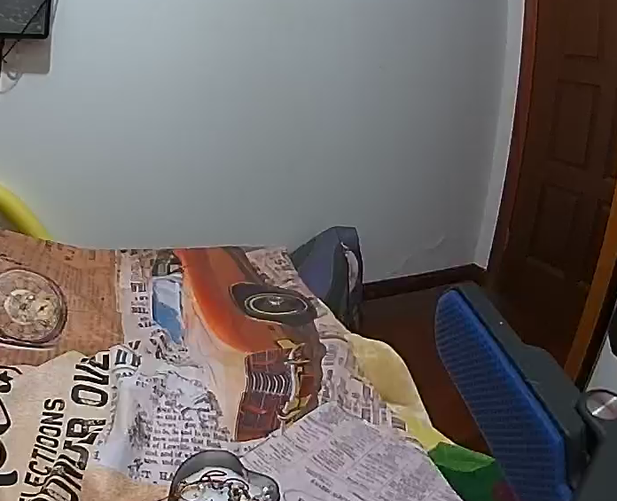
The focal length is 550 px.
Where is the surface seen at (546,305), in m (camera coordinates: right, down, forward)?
(1.021, 0.273, 2.184)

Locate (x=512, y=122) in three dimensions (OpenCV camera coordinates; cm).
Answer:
(92.6, -52.2, 227.1)

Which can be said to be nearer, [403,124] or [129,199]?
[129,199]

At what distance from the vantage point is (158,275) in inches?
39.87

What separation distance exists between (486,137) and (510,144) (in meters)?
0.116

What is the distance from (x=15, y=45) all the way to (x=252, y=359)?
3.771ft

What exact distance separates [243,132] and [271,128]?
0.103m

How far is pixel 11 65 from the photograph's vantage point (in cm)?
130.9

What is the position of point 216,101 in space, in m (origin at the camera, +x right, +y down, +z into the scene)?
(-0.287, -0.468, 1.657)

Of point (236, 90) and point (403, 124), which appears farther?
point (403, 124)

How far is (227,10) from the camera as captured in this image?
1.563 meters

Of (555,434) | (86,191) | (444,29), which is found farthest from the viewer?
(444,29)

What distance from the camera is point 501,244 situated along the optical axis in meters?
2.410

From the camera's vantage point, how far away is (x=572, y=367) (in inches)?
54.14

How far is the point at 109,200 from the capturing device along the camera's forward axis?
1606mm

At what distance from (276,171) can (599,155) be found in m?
1.255

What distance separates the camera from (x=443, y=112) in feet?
7.069

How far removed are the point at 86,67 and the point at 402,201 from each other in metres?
1.328

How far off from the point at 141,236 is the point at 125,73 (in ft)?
1.725

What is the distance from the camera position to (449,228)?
7.908 feet

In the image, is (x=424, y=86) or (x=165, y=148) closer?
(x=165, y=148)

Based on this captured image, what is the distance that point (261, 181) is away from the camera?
6.046ft

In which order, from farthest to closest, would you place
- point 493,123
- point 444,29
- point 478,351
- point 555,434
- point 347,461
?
point 493,123 > point 444,29 > point 347,461 > point 478,351 > point 555,434
